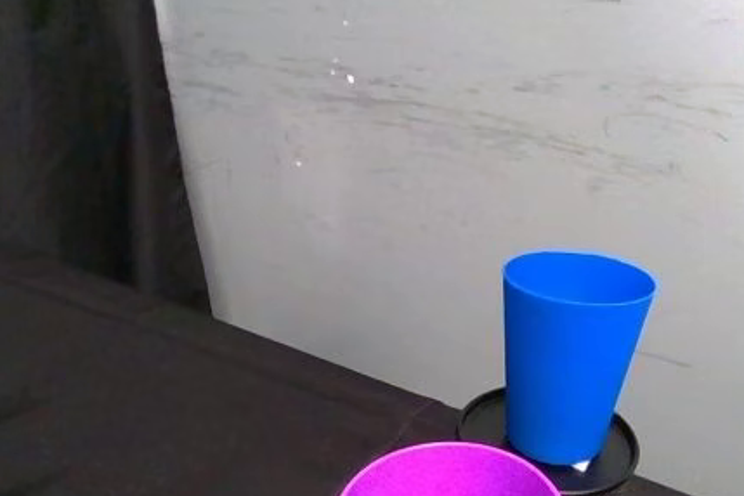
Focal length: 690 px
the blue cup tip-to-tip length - 9.7 cm
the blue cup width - 5.0 cm
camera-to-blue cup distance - 26.2 cm
